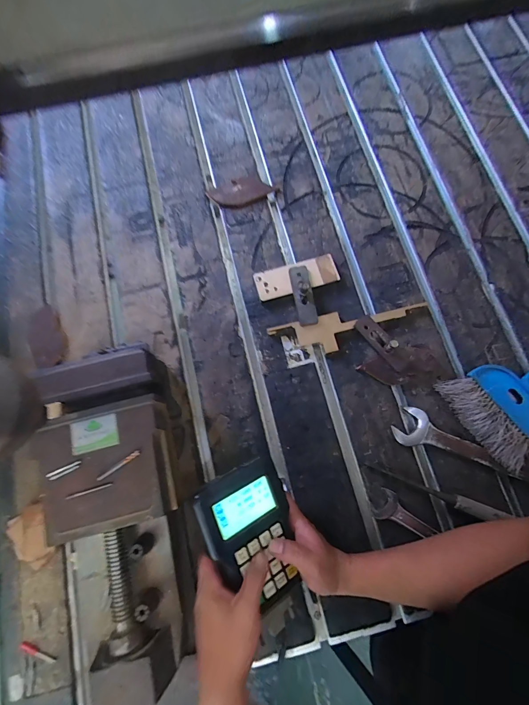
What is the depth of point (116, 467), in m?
0.350
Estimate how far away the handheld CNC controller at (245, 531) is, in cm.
36.7
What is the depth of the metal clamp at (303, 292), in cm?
49.6
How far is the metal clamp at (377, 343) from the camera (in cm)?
47.3
